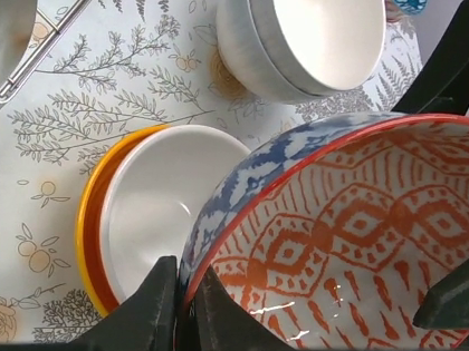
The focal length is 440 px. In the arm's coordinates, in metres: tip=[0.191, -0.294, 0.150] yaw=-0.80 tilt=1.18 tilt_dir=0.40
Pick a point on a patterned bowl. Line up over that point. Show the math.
Patterned bowl: at (329, 231)
Spot straight below the gripper: (80, 275)
Gap right in the picture ≈ 0.055 m
Gap up in the picture ≈ 0.016 m
Picture right, in the arm's axes = (cos(yaw), sin(yaw)) = (cos(-0.80), sin(-0.80)) = (0.697, -0.717)
Picture up, in the arm's axes = (-sin(yaw), cos(yaw)) = (0.717, 0.697)
Move = gap right × picture right + gap up × picture up = 0.055 × (0.697, -0.717) + 0.016 × (0.717, 0.697) = (0.050, -0.028) m
Target = tip + move = (0.191, -0.294) + (0.050, -0.028) = (0.241, -0.322) m
Distance to move = √(0.050² + (-0.028)²) = 0.057 m
Lined up before moving (within 0.02 m)? 0.057 ≥ 0.02, so no
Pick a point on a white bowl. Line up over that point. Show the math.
White bowl: at (161, 185)
Spot straight below the gripper: (80, 275)
Gap right in the picture ≈ 0.066 m
Gap up in the picture ≈ 0.059 m
Picture right, in the arm's axes = (cos(yaw), sin(yaw)) = (cos(-0.80), sin(-0.80)) = (0.697, -0.717)
Picture up, in the arm's axes = (-sin(yaw), cos(yaw)) = (0.717, 0.697)
Move = gap right × picture right + gap up × picture up = 0.066 × (0.697, -0.717) + 0.059 × (0.717, 0.697) = (0.088, -0.006) m
Target = tip + move = (0.191, -0.294) + (0.088, -0.006) = (0.279, -0.300) m
Distance to move = √(0.088² + (-0.006)²) = 0.088 m
Lined up before moving (within 0.02 m)? 0.088 ≥ 0.02, so no
